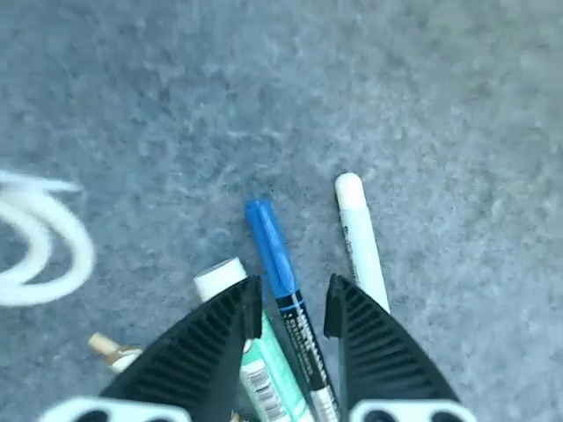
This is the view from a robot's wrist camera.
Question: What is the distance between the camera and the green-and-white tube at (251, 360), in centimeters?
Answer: ~14.2 cm

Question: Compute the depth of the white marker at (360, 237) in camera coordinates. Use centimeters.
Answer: ~16.4 cm

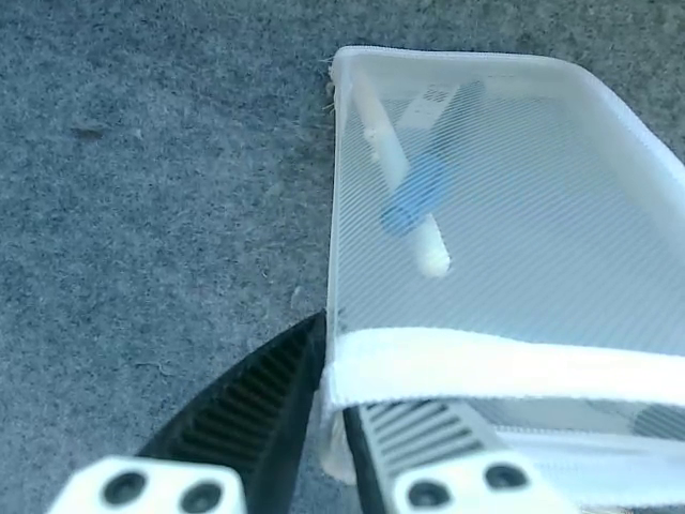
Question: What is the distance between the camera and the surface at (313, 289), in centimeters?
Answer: ~27.3 cm

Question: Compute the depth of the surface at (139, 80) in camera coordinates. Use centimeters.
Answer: ~26.3 cm

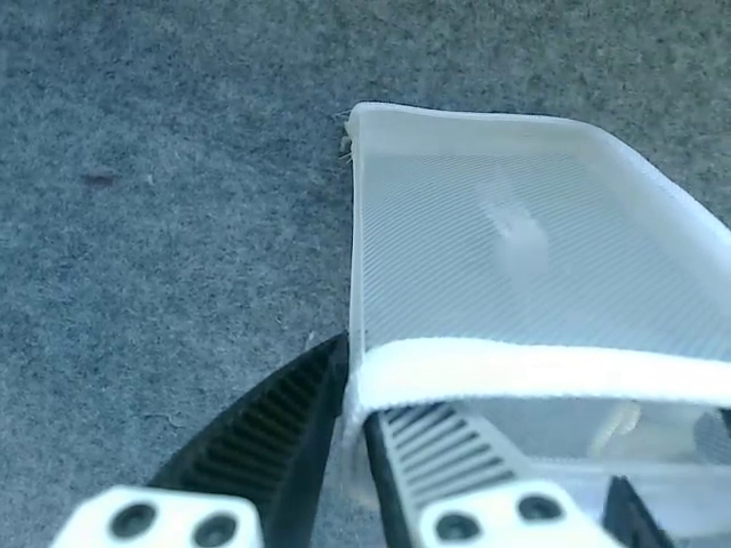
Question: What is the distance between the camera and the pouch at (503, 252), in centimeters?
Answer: ~20.3 cm

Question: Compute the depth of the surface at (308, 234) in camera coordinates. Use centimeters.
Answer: ~28.3 cm

